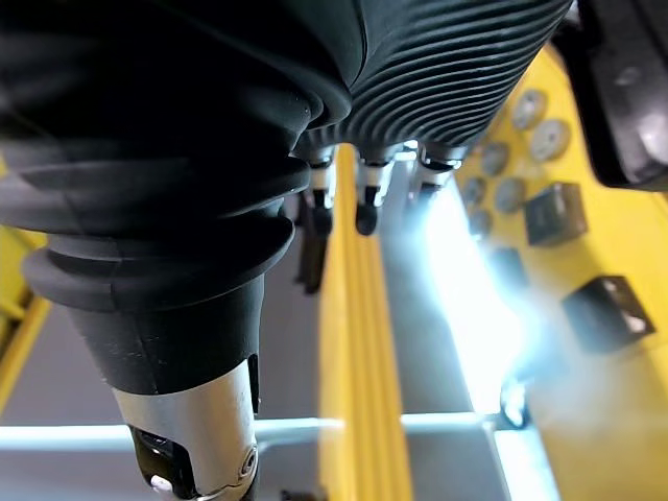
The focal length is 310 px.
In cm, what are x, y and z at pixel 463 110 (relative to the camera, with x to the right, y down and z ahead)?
(4.1, -4.6, 9.5)

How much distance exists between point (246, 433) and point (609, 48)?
32.0 cm

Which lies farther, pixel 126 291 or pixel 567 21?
pixel 567 21

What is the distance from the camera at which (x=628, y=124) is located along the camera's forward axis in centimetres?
20.9

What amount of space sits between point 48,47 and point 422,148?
11.4 cm

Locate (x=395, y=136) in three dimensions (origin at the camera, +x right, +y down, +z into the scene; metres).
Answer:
(0.024, -0.044, 0.108)

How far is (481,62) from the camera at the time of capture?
0.077 meters

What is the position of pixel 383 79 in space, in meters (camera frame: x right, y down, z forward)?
(0.015, -0.048, 0.083)

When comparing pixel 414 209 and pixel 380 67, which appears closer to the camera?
pixel 380 67

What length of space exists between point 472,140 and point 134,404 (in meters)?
0.130

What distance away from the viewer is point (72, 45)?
0.124 ft

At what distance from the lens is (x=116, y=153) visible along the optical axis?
4.7 centimetres

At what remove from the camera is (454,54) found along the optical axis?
0.075m

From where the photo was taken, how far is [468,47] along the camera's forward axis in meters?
0.073

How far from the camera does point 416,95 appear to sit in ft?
0.294

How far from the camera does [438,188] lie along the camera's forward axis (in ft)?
0.509

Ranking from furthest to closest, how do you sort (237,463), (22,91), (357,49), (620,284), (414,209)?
(620,284)
(414,209)
(237,463)
(357,49)
(22,91)

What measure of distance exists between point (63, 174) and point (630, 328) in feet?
2.205

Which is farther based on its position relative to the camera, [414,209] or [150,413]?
[414,209]

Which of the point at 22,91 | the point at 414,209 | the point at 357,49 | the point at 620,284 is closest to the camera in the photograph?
the point at 22,91

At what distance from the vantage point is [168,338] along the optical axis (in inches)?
2.54

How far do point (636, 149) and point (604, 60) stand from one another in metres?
0.069
